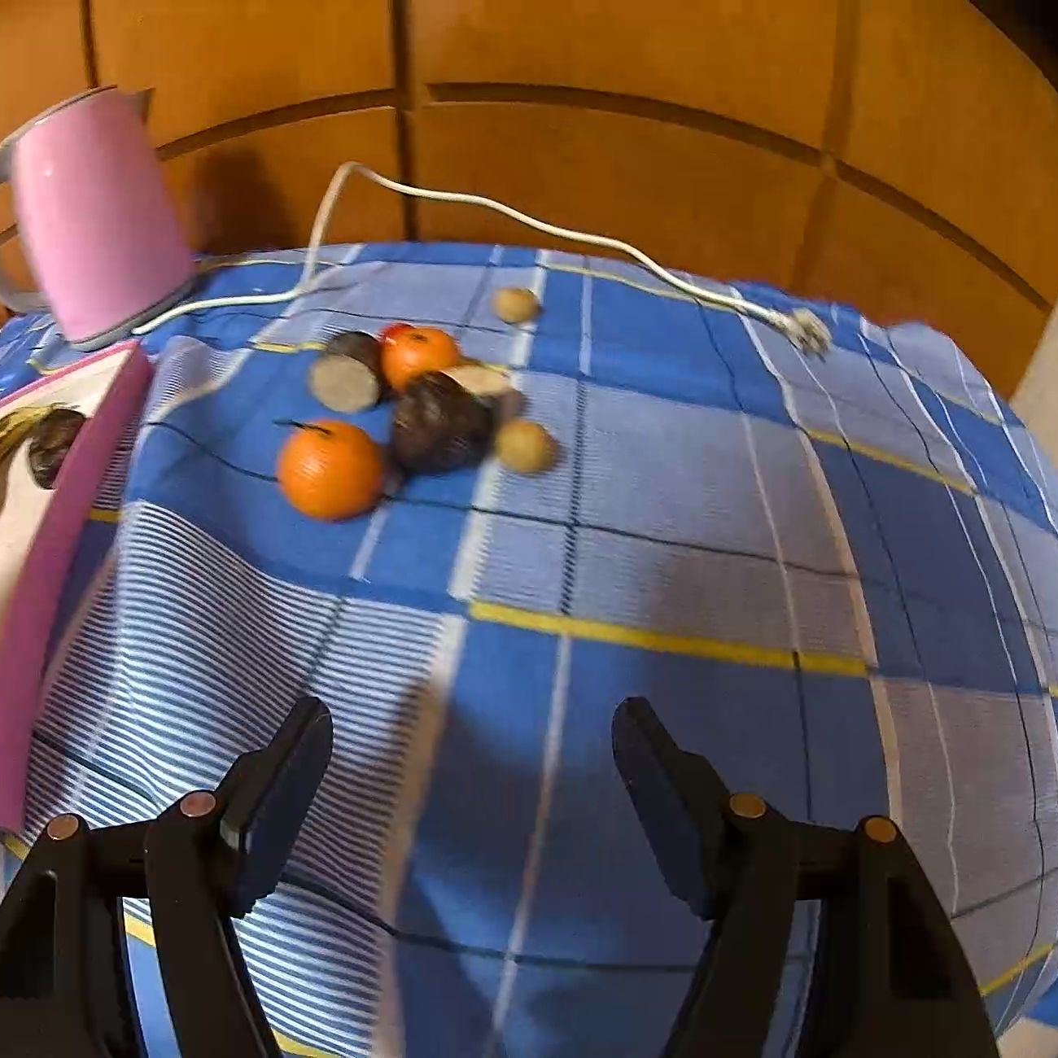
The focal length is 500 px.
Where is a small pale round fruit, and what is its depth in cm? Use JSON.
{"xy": [524, 446], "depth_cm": 19.8}
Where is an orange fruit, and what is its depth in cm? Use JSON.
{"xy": [330, 465], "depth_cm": 17.4}
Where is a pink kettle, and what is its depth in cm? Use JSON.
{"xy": [108, 259], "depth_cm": 26.2}
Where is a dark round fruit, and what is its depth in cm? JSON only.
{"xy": [54, 435], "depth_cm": 19.2}
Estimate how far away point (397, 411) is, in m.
0.201
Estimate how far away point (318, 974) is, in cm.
8.0
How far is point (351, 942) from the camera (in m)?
0.089
